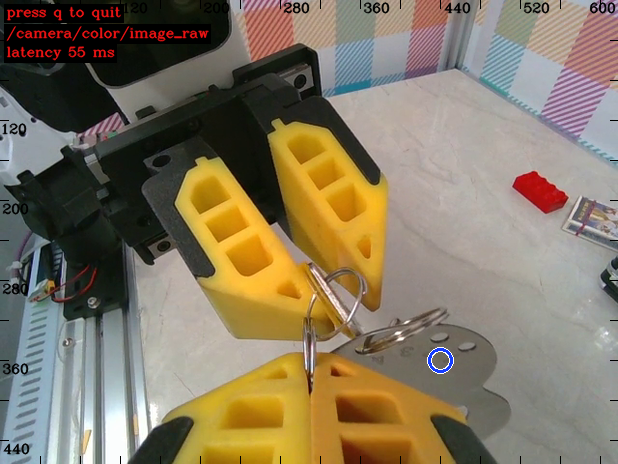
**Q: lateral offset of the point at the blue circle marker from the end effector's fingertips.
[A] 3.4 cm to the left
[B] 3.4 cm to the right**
B

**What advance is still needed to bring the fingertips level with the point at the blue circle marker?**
0.7 cm

